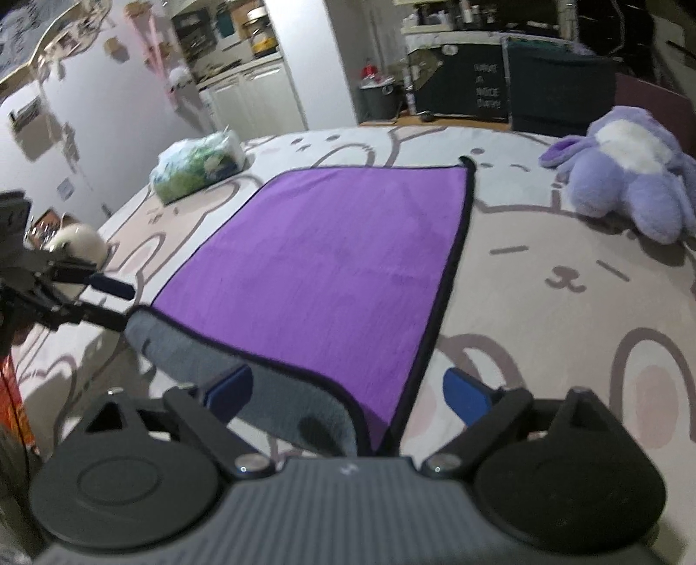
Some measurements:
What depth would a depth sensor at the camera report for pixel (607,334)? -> 17 cm
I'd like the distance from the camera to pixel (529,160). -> 35 cm
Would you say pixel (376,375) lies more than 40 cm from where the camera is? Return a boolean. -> false
